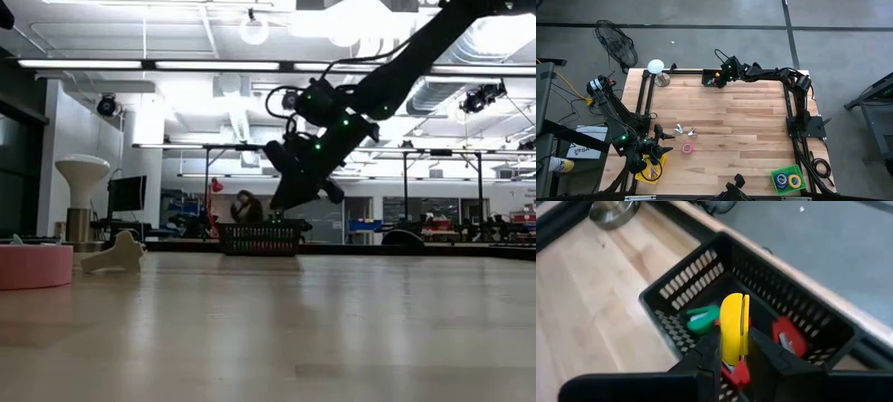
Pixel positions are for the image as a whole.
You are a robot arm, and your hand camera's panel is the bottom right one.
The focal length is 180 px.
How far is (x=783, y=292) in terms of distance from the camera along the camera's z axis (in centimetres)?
16.0

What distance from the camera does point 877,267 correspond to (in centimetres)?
102.0

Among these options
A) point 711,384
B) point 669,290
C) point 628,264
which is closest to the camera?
point 711,384

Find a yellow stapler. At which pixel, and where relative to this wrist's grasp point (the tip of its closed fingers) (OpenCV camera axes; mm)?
(730, 326), offset (-3, -5, -11)

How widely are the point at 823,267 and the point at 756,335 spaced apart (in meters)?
1.215

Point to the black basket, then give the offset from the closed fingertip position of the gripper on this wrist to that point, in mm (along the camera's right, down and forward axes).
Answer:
[686, 279], offset (-44, -44, 87)

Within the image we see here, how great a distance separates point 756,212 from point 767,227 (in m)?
0.204

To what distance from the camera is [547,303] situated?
291mm

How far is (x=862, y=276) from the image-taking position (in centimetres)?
101.7

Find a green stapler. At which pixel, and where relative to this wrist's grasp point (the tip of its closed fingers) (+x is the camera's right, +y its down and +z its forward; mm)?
(700,319), offset (-28, -1, 80)

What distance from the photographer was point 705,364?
0.062 meters

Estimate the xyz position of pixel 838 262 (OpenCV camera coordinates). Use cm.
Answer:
(73.4, -24.6, 109.2)

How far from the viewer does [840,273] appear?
41.61 inches

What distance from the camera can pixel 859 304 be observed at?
95.4 cm

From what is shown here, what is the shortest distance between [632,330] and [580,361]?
7.6cm

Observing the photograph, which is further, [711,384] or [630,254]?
[630,254]

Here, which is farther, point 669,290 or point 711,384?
point 669,290

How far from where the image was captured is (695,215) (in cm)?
28.0

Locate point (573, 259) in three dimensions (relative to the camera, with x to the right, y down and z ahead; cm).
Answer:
(-26.5, -7.9, 32.9)

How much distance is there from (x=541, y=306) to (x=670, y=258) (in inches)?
9.12
